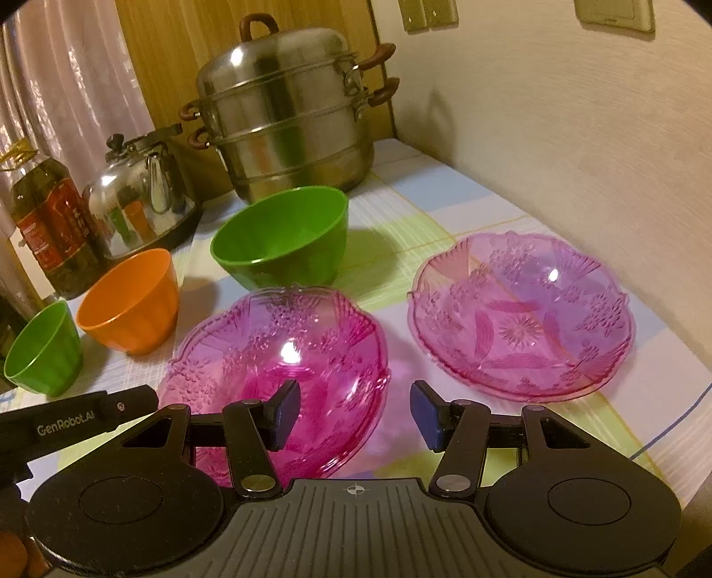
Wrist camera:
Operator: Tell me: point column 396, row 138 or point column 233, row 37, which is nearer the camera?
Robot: Point column 233, row 37
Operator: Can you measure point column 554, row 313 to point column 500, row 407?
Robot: 10.7 centimetres
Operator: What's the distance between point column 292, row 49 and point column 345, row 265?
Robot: 31.4 centimetres
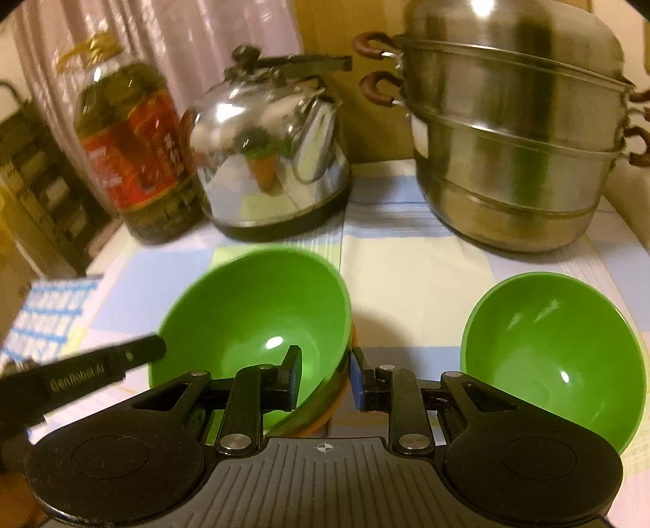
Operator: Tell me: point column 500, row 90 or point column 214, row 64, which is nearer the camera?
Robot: Point column 500, row 90
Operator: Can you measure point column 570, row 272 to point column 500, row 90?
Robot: 21.8 centimetres
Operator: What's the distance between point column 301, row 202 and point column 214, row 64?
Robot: 119.7 centimetres
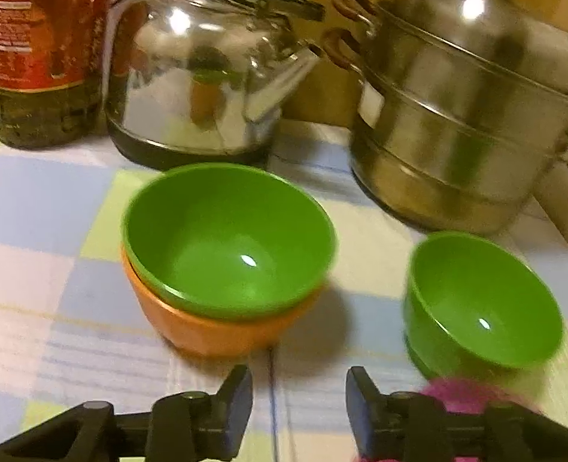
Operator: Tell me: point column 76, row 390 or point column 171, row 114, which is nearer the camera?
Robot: Point column 76, row 390
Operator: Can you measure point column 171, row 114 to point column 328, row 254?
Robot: 26.7 centimetres
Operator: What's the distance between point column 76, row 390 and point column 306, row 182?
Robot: 36.1 centimetres
